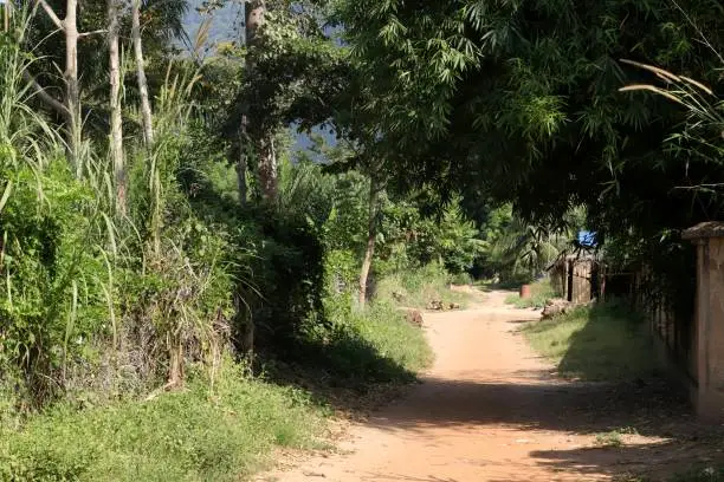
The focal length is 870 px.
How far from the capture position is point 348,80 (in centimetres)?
1642

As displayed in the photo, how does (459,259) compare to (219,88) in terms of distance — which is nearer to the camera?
(219,88)

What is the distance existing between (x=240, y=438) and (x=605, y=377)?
1056 centimetres

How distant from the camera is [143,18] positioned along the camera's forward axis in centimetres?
1606

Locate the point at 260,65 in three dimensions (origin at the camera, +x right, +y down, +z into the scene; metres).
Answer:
(-1.91, -3.32, 16.50)

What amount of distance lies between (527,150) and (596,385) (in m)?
7.03

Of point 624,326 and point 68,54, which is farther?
point 624,326

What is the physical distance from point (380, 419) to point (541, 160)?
415 centimetres

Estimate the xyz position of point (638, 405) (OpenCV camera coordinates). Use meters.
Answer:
(3.97, 2.37, 12.55)

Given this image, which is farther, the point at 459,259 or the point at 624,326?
the point at 459,259

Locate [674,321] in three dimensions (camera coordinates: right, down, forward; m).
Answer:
(5.12, 1.32, 14.28)

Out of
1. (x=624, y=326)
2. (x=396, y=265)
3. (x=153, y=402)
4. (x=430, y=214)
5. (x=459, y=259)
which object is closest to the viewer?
(x=153, y=402)

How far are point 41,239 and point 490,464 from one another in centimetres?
487

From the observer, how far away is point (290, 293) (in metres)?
14.1

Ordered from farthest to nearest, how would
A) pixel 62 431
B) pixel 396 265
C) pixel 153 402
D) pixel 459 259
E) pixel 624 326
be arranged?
pixel 459 259 → pixel 396 265 → pixel 624 326 → pixel 153 402 → pixel 62 431

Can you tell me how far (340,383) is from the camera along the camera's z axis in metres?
14.1

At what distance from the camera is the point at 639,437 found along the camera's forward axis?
10.0 meters

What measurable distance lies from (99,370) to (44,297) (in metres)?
1.16

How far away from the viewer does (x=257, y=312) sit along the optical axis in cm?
1265

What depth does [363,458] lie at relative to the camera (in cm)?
918

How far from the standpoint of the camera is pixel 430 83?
10.1 meters

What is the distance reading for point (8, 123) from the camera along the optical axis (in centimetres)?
754

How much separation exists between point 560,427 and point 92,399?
6140 mm
